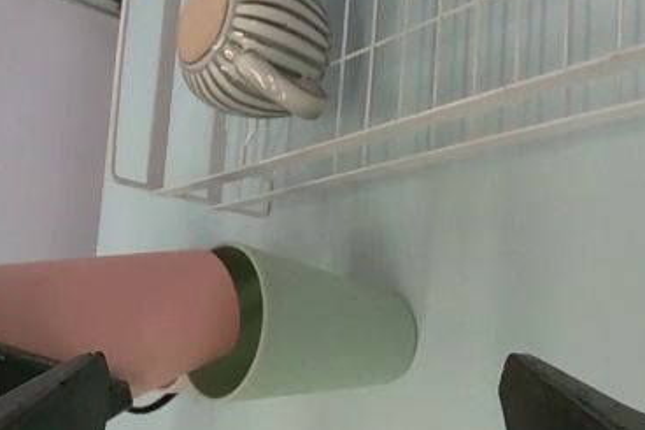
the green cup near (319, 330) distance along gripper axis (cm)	13.4
